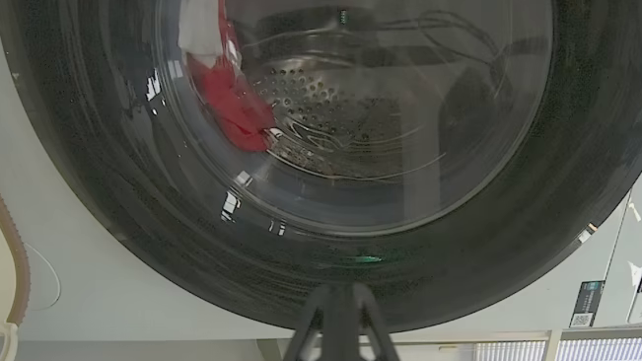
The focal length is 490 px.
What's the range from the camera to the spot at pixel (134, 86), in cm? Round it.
38 centimetres

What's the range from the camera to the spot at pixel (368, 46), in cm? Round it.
40 centimetres

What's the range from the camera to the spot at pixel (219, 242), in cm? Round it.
41 centimetres

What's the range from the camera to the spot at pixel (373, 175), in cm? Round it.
44 centimetres

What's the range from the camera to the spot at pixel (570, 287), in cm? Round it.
45 centimetres

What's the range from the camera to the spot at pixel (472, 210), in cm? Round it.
39 centimetres

